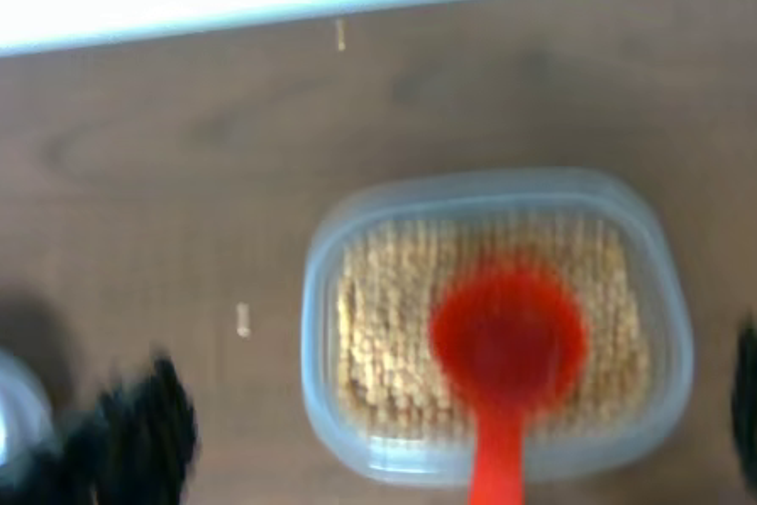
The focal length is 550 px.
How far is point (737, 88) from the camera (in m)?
0.371
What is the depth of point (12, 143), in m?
0.371
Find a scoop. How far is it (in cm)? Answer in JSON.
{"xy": [508, 336], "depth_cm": 23.2}
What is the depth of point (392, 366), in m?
0.241
